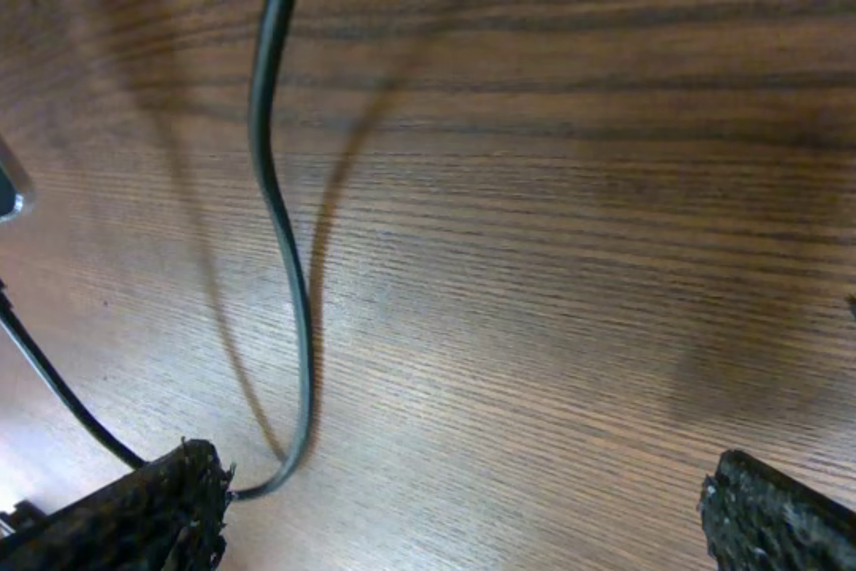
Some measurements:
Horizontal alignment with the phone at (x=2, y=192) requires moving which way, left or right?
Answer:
My answer: left.
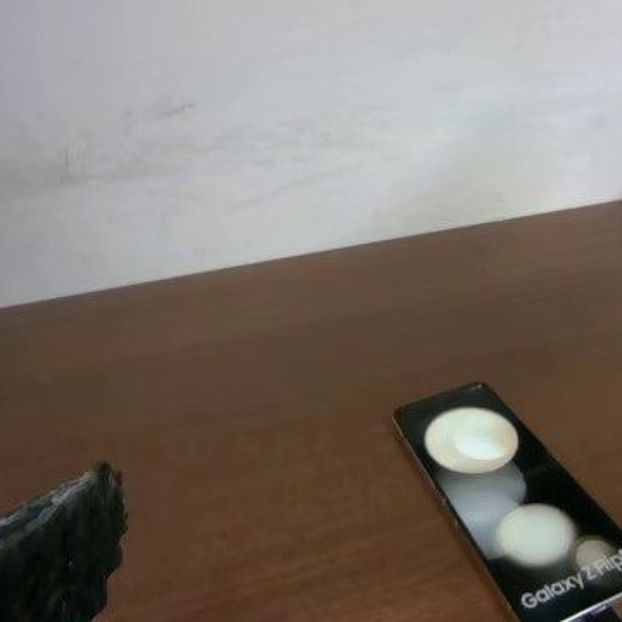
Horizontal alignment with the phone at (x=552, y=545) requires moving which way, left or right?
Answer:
My answer: right.
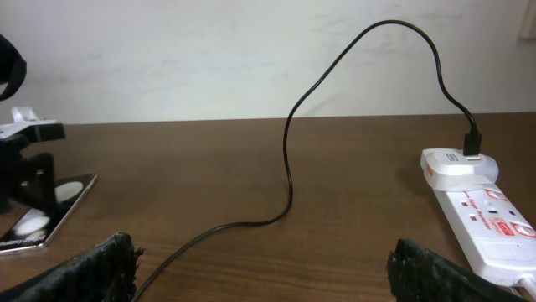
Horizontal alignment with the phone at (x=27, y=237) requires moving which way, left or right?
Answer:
My answer: left.
